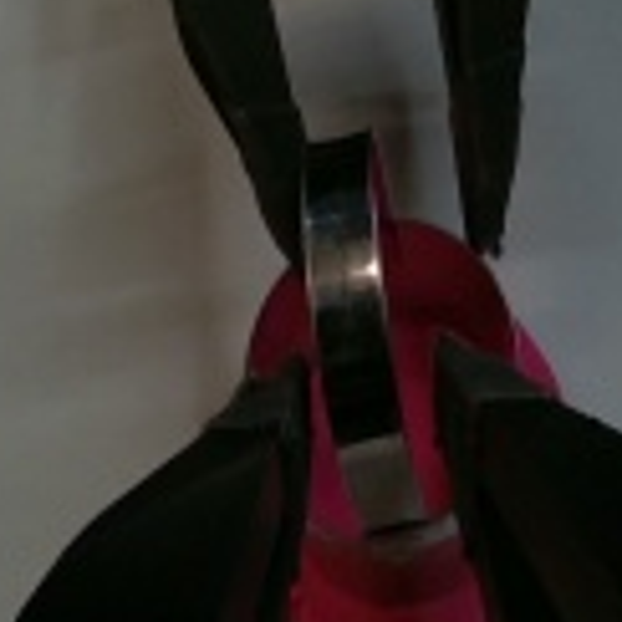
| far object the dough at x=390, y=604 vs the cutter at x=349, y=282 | The dough |
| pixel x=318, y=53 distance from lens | 11.0 inches |
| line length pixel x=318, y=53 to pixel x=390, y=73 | 1.1 inches |
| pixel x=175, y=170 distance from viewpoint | 10.2 inches |
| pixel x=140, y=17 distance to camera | 11.8 inches |
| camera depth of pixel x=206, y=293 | 9.2 inches |
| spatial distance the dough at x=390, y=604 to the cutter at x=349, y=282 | 2.7 inches |
